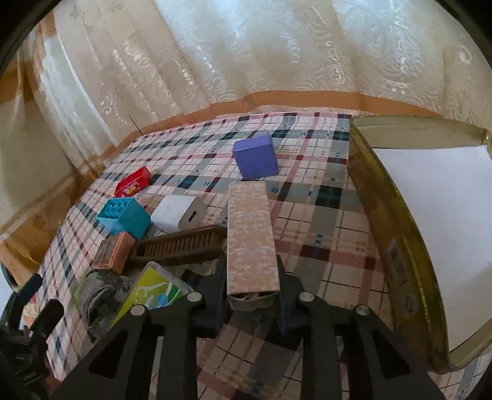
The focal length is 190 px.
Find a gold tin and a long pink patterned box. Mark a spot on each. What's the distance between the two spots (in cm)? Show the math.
Gold tin: pixel (402, 263), depth ≈ 7.3 cm
Long pink patterned box: pixel (251, 256), depth ≈ 9.2 cm
Difference across the image ≈ 8.0 cm
Depth difference = 9.2 - 7.3 = 1.9 cm
Straight-line distance = √(difference across the image² + depth difference²) = √(8.0² + 1.9²) = 8.2 cm
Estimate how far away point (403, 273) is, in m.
0.07
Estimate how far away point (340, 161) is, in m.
0.18
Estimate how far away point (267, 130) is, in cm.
25.8
